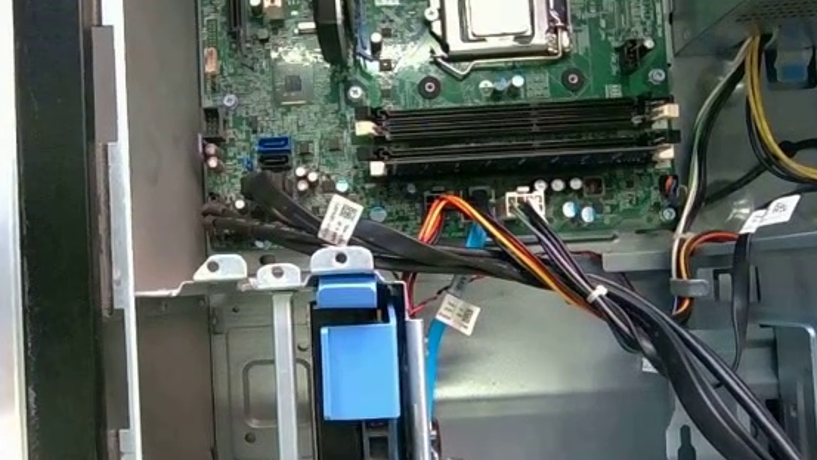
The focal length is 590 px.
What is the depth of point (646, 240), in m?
0.31
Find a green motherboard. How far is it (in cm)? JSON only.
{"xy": [272, 88], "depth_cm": 30.8}
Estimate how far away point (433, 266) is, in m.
0.25
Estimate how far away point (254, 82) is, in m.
0.31
